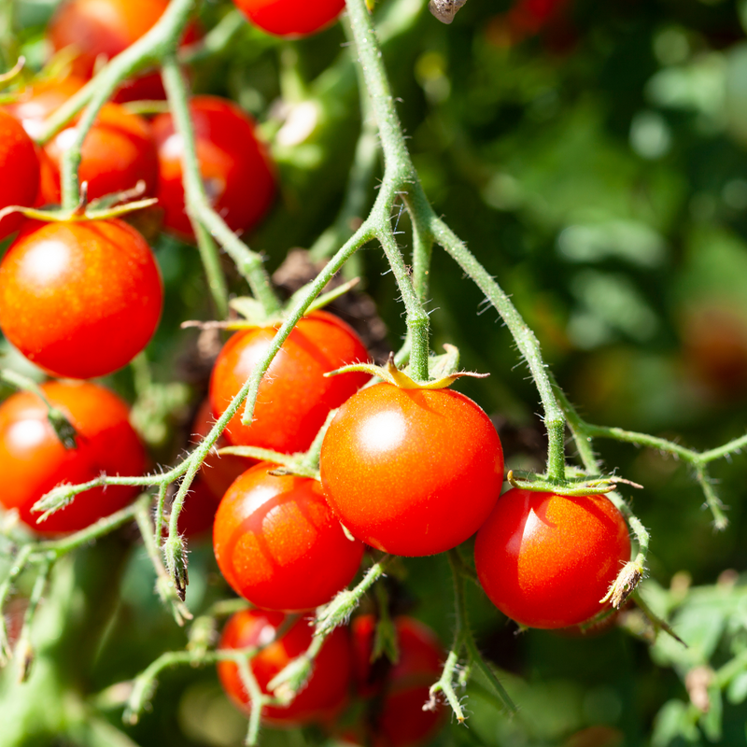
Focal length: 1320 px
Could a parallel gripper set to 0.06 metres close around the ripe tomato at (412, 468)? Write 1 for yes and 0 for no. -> 1
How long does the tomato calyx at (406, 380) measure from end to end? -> 0.025 metres.
